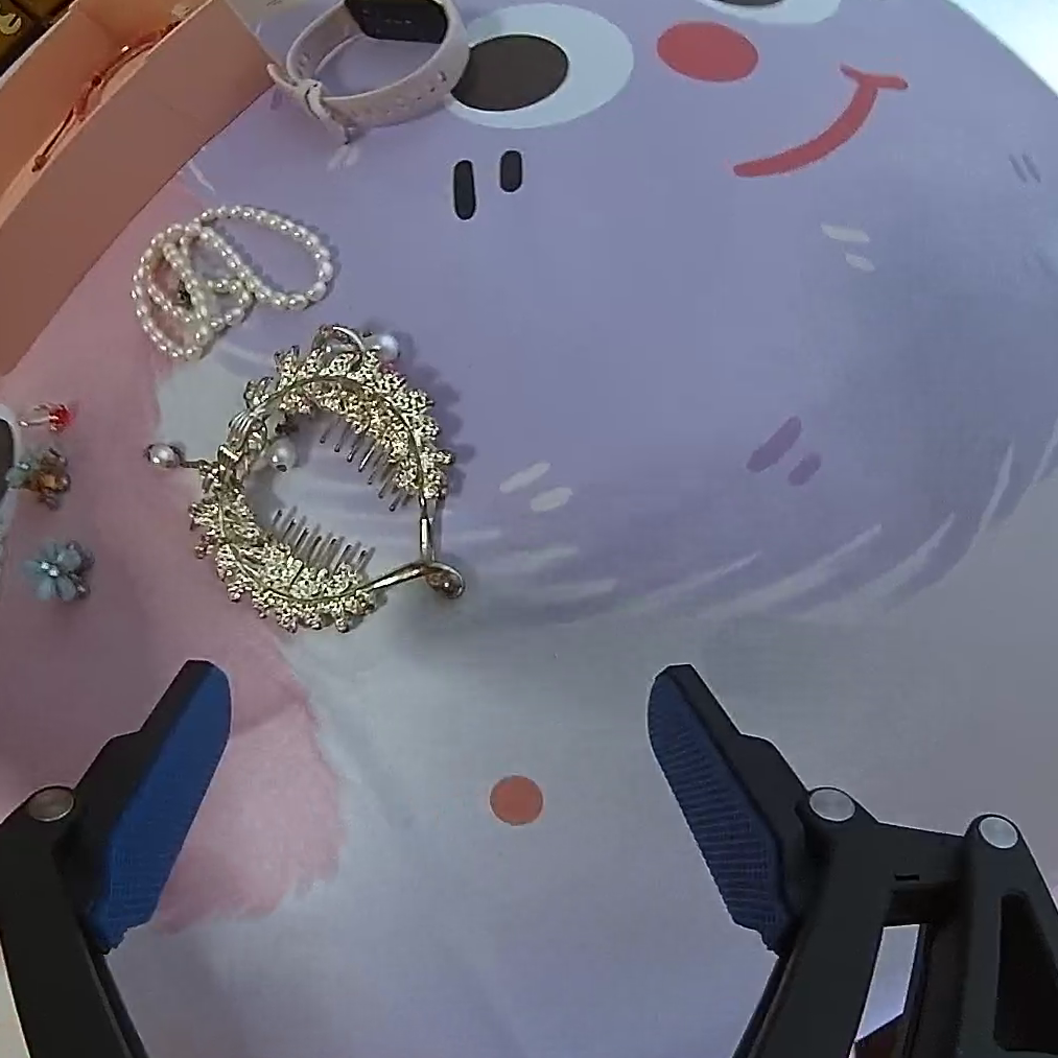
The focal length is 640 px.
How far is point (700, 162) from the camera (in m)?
0.15
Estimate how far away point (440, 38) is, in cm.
17.8
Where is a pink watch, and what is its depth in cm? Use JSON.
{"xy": [373, 12], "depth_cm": 17.4}
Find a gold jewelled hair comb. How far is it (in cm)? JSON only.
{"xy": [298, 573], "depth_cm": 16.3}
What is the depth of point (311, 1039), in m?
0.14
